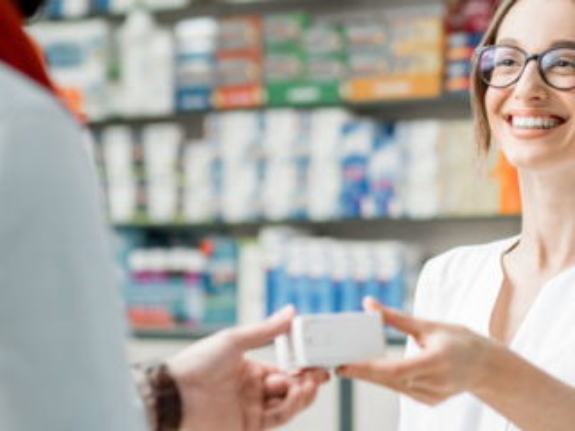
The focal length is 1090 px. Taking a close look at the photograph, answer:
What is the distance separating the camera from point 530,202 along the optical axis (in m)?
1.76

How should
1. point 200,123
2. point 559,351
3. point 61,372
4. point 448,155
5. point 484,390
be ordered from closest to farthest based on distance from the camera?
1. point 61,372
2. point 484,390
3. point 559,351
4. point 448,155
5. point 200,123

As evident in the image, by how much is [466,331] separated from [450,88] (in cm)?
280

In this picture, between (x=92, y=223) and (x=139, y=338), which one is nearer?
(x=92, y=223)

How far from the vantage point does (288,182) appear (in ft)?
13.7

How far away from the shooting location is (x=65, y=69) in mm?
4595

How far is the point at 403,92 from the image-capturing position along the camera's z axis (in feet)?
13.2

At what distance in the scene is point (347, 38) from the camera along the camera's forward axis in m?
4.10

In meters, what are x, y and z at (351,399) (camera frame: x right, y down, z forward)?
(0.22, 0.63, 3.71)

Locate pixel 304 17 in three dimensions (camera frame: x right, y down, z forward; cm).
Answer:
(7, -77, 421)

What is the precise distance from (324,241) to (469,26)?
956 millimetres

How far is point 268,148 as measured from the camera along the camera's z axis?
417cm

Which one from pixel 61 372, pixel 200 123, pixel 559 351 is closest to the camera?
pixel 61 372

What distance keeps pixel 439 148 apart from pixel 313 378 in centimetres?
262

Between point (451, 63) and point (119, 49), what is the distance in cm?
145

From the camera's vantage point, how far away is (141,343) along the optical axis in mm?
4249

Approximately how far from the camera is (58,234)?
0.72 metres

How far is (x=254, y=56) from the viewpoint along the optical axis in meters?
4.28

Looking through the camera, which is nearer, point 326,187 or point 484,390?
point 484,390

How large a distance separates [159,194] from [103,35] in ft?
2.33

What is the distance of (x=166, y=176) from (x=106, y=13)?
797 mm

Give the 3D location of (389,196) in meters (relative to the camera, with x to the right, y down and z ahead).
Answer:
(0.38, -0.07, 4.03)

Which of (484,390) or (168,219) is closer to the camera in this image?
(484,390)
